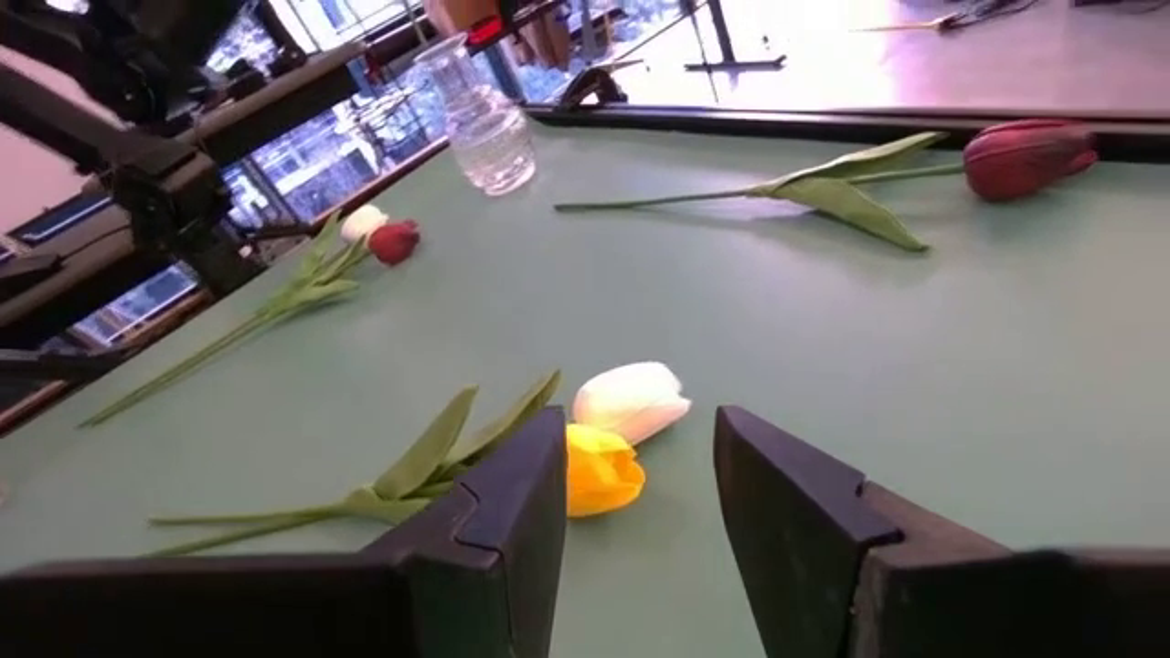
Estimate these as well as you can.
(1) will need to grip the dark red tulip, how wide is it
Answer in centimetres.
Solution: 3.1
